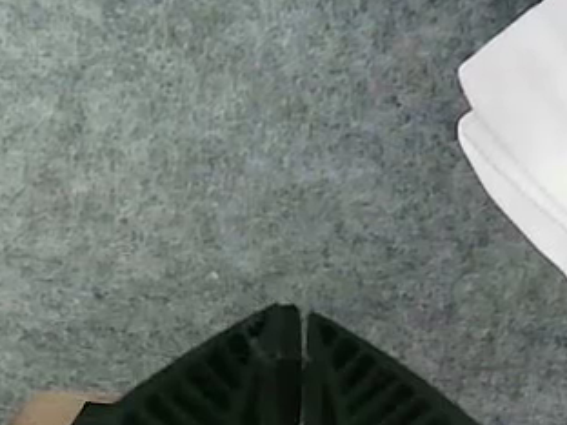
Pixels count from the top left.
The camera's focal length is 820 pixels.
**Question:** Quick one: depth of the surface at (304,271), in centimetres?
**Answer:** 22.6 cm

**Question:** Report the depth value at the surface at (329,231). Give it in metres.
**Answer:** 0.221 m

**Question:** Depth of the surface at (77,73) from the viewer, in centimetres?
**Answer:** 21.0 cm

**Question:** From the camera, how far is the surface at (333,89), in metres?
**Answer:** 0.205 m

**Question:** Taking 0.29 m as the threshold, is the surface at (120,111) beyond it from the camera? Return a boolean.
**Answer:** False

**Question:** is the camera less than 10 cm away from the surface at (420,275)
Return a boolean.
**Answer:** False

